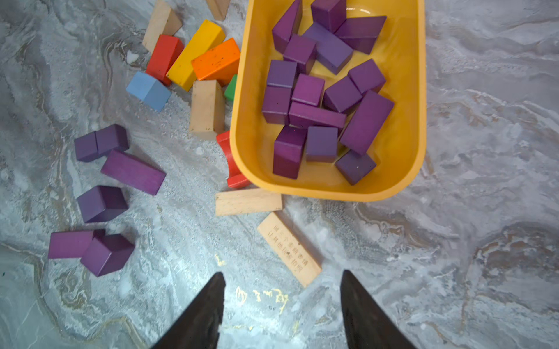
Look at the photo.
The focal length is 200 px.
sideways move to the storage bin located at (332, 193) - right 0.04 meters
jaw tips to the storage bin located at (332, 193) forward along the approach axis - 0.07 meters
